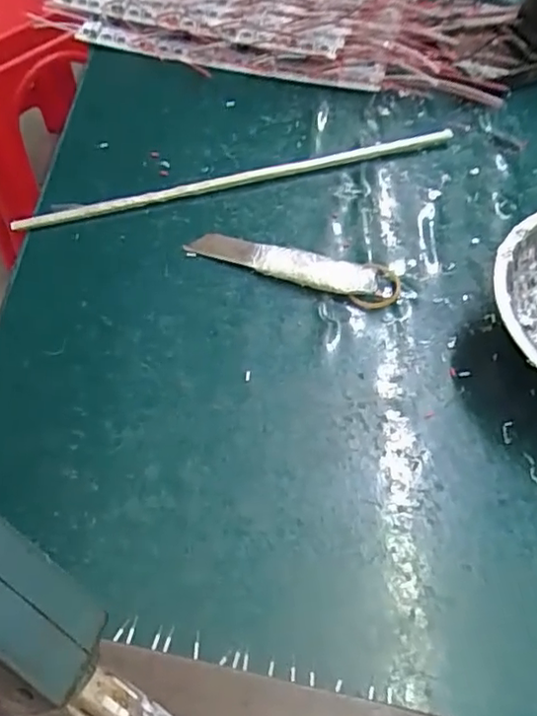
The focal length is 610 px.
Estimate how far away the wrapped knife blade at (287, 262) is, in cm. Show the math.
Edges: (186, 245), (391, 289)
True span ≈ 11.6 cm
Apparent span = sqrt((391 - 186)^2 + (289 - 245)^2) = 210 px
Distance = focal length * true span / apparent span = 610 * 11.6 / 210 = 33.7 cm
